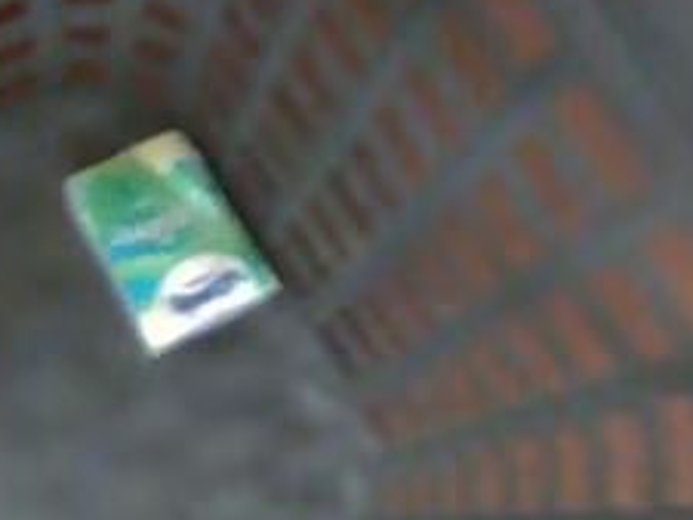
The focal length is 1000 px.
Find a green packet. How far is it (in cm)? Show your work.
Location: (174, 244)
Edge pixels: (121, 155), (217, 324)
Apparent size = sqrt((217 - 121)^2 + (324 - 155)^2) = 194 px
Physical size: about 7.6 cm
Depth = focal length * physical size / apparent size = 1000 * 7.6 / 194 = 39.2 cm
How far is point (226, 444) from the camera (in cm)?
39.5
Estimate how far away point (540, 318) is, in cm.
26.9
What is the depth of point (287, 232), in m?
0.383
